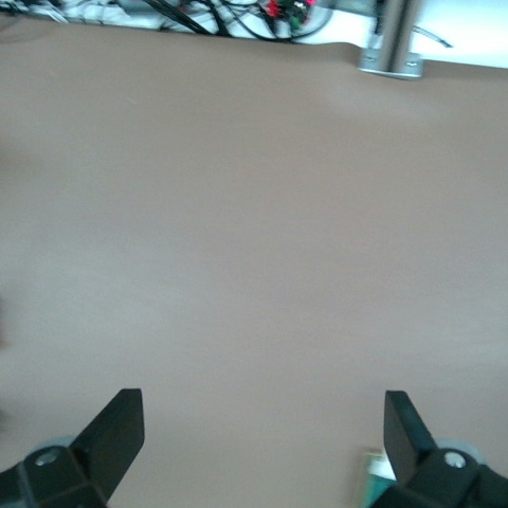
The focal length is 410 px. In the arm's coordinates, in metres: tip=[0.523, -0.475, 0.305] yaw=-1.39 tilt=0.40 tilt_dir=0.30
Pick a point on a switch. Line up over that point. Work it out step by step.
Switch: at (374, 485)
Spot straight below the gripper: (296, 397)
Gap right in the picture: about 0.077 m
Gap up in the picture: about -0.086 m
Picture right, in the arm's axes = (cos(yaw), sin(yaw)) = (cos(-1.39), sin(-1.39)) = (0.180, -0.984)
Picture up, in the arm's axes = (-sin(yaw), cos(yaw)) = (0.984, 0.180)
Move = gap right * picture right + gap up * picture up = 0.077 * (0.180, -0.984) + (-0.086) * (0.984, 0.180) = (-0.071, -0.091) m
Goal = tip + move = (0.523, -0.475) + (-0.071, -0.091) = (0.452, -0.566) m
Length of the move = sqrt((-0.071)^2 + (-0.091)^2) = 0.115 m
Lined up before the move (within 0.02 m)? 0.115 >= 0.02, so no
